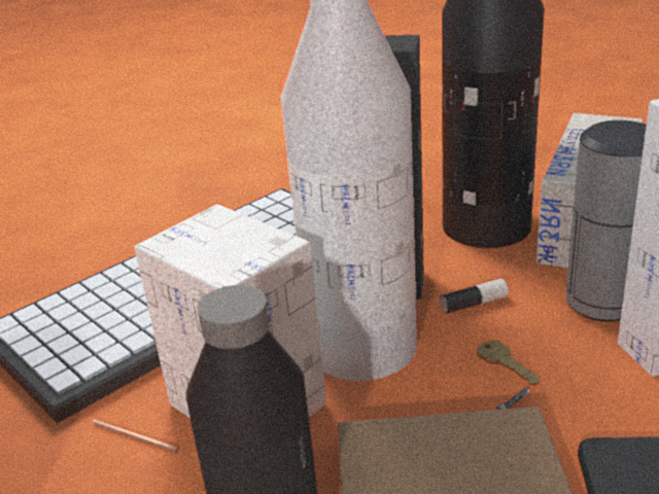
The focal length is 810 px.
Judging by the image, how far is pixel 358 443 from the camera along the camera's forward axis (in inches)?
17.86

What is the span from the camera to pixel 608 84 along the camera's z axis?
3.191 feet

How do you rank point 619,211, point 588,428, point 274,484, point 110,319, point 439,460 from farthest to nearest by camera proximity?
point 110,319
point 619,211
point 588,428
point 439,460
point 274,484

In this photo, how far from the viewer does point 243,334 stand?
13.46 inches

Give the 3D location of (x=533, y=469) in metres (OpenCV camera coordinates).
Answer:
(0.108, 0.118, 0.427)

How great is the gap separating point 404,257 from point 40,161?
551 mm

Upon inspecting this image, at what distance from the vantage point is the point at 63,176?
2.817 ft

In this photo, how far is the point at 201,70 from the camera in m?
1.142

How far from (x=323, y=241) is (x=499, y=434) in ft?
0.495

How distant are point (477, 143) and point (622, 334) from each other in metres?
0.182

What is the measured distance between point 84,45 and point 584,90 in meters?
0.788

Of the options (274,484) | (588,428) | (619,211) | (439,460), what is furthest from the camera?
(619,211)

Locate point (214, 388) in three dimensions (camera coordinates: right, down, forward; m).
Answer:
(-0.050, 0.062, 0.352)

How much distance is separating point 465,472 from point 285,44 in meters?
0.910

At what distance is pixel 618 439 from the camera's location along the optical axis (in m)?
0.460

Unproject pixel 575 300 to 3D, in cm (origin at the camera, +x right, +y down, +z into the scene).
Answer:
(17.5, 3.8, 57.3)

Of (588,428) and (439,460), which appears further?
(588,428)

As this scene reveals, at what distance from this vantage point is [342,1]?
431mm

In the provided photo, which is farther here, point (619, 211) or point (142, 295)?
point (142, 295)

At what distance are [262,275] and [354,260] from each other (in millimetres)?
74

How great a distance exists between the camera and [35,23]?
4.778 ft

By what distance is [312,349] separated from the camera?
1.602ft
